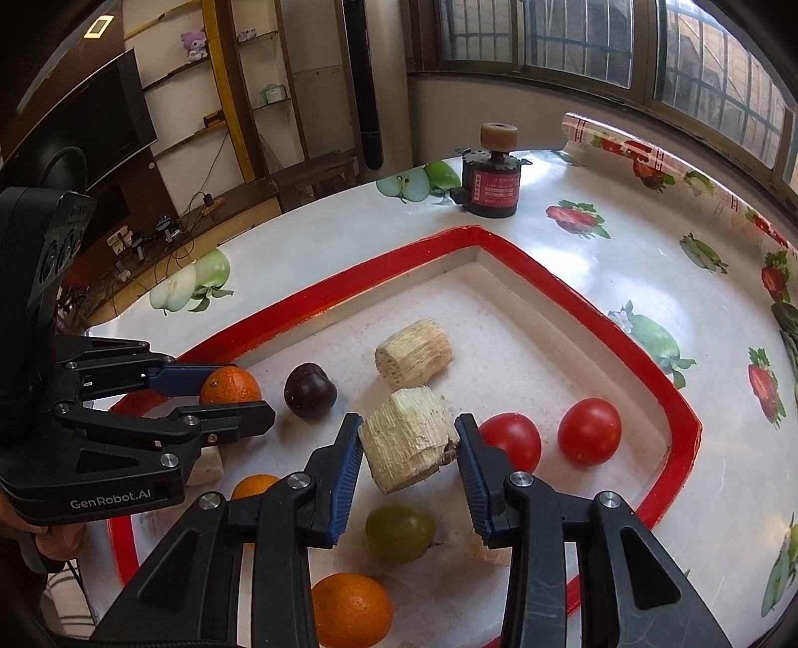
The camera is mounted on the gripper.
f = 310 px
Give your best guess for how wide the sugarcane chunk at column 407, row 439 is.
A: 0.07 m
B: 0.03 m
B
